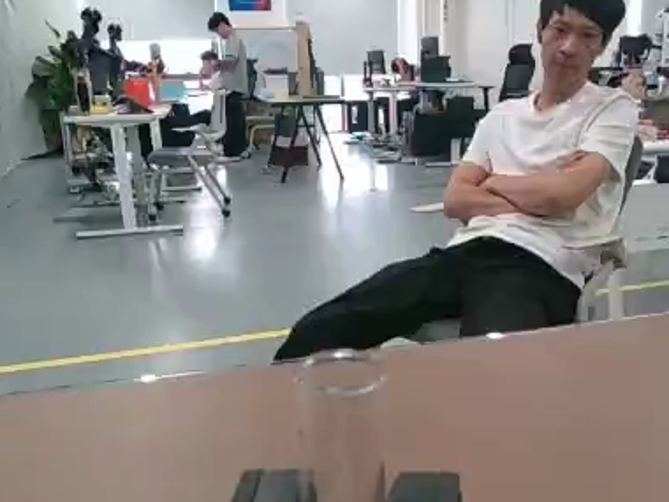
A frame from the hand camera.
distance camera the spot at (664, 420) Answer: About 0.51 meters
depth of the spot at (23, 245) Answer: About 4.41 meters
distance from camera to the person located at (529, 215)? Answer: About 1.60 meters
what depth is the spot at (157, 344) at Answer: About 2.77 meters
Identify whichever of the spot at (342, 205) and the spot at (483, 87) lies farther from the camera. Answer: The spot at (483, 87)
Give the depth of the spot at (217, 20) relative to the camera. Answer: About 6.39 meters
